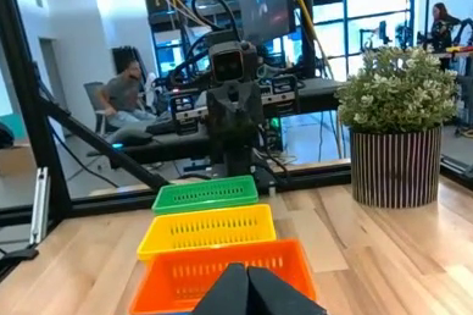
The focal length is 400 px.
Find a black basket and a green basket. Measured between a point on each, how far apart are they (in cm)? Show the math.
Black basket: at (394, 158), depth ~ 56.2 cm
Green basket: at (181, 195), depth ~ 61.7 cm
Offset across the image ~ 31.3 cm
Depth offset = 61.7 - 56.2 = 5.5 cm
Total distance = sqrt(offset across the image**2 + depth offset**2) = sqrt(31.3**2 + 5.5**2) = 31.8 cm
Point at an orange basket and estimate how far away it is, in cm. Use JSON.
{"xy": [183, 272], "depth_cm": 43.8}
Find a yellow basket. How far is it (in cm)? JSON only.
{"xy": [216, 227], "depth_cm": 54.3}
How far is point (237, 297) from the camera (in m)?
0.083
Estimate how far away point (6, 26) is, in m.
0.657
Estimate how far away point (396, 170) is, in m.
0.568
